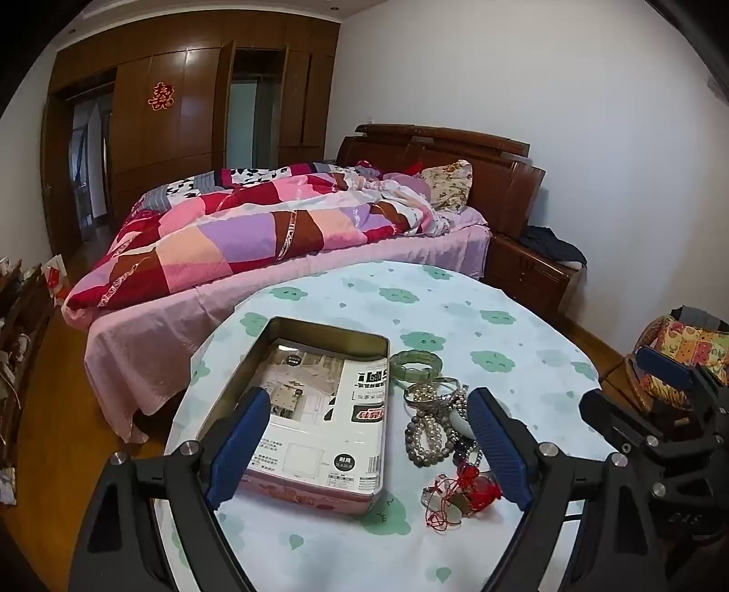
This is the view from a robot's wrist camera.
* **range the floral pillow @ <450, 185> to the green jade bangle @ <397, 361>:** 155.0 centimetres.
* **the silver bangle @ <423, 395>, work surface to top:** 1.8 centimetres.
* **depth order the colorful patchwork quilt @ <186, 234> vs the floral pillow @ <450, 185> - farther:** The floral pillow.
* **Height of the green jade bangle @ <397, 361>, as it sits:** 1.9 centimetres.
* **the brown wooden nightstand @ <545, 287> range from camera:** 126.9 centimetres.
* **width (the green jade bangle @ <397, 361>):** 6.4 centimetres.
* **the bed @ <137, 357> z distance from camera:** 60.2 centimetres.
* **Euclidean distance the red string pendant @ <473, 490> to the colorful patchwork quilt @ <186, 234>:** 94.7 centimetres.
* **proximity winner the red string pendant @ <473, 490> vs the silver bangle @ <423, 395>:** The red string pendant.
